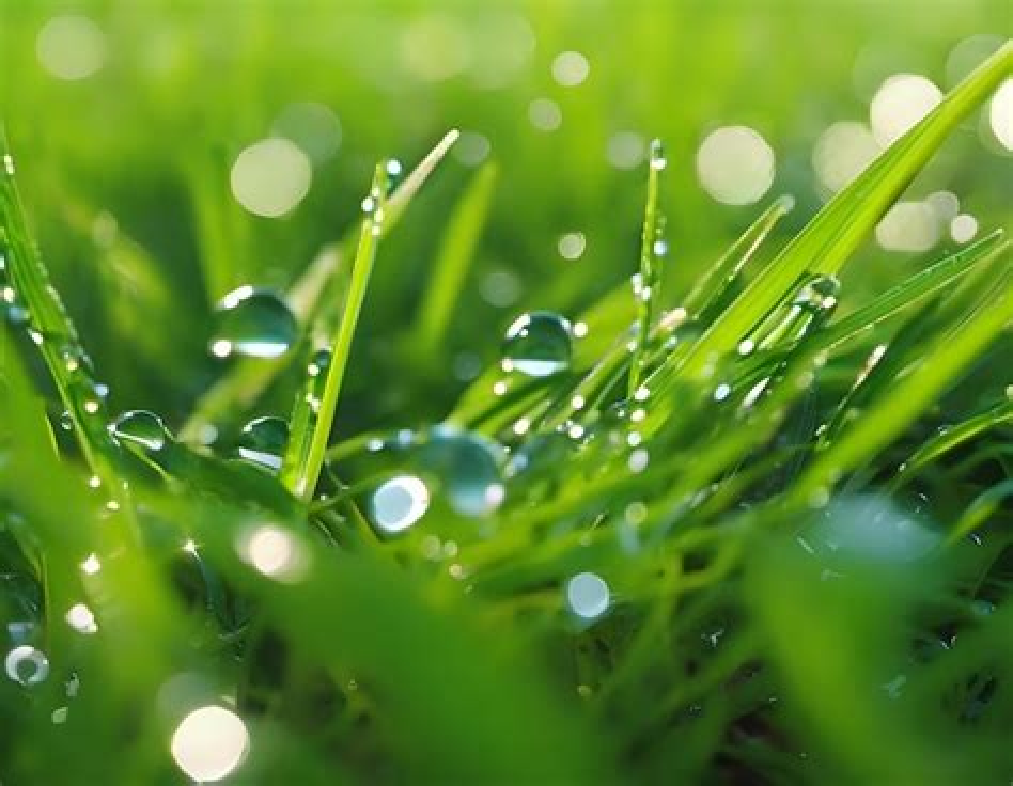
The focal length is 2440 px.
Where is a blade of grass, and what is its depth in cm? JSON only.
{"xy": [343, 347], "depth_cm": 13.0}
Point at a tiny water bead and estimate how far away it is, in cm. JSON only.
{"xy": [464, 470], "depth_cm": 12.0}
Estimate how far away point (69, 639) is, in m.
0.123
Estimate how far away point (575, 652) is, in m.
0.126
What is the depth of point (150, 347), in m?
0.181
